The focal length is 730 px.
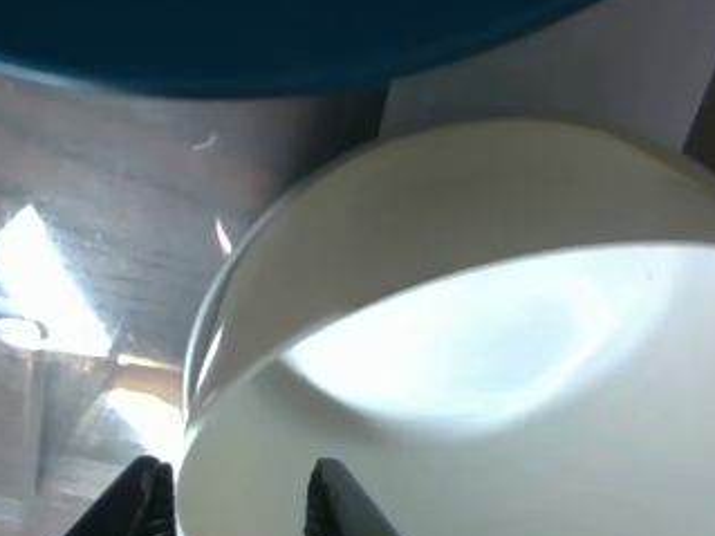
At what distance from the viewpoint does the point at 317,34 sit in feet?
0.294

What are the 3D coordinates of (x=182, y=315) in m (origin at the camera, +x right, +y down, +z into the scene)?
(-0.049, 0.013, 0.200)

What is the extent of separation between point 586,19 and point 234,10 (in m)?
0.110

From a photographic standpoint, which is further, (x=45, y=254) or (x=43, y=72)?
(x=45, y=254)

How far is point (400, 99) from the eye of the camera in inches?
7.14

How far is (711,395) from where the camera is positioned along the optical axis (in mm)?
177

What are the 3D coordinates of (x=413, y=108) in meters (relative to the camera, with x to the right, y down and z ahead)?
(0.013, -0.039, 0.182)

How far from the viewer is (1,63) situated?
75mm

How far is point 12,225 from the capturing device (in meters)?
0.185

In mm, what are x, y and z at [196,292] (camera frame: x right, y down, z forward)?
(-45, 7, 198)

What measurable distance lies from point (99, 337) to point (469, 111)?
11.8 cm

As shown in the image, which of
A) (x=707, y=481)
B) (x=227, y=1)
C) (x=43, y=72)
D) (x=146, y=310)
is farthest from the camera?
(x=146, y=310)

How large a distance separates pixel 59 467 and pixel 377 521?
17.3 cm

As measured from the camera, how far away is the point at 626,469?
0.188 metres

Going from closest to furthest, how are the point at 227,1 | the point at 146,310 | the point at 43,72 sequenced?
the point at 43,72 < the point at 227,1 < the point at 146,310

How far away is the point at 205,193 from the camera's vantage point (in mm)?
186

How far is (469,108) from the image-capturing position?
0.184m

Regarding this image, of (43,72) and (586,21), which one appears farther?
(586,21)

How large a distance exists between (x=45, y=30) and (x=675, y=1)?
14.9 cm

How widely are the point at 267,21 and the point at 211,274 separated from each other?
0.367ft

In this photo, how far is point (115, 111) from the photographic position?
17.5 cm

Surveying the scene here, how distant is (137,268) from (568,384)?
0.390 feet

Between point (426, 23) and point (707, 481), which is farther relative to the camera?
point (707, 481)
